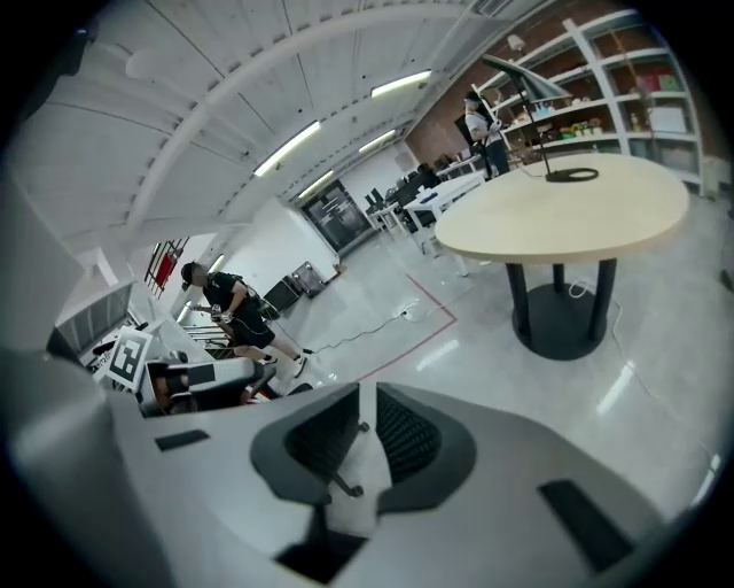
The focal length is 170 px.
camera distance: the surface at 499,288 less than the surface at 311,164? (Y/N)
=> Y
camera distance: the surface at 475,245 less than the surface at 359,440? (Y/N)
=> Y
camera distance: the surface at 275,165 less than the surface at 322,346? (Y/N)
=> N
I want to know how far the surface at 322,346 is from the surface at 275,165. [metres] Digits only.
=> 3.34
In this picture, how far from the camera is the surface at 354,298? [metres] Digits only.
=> 2.71
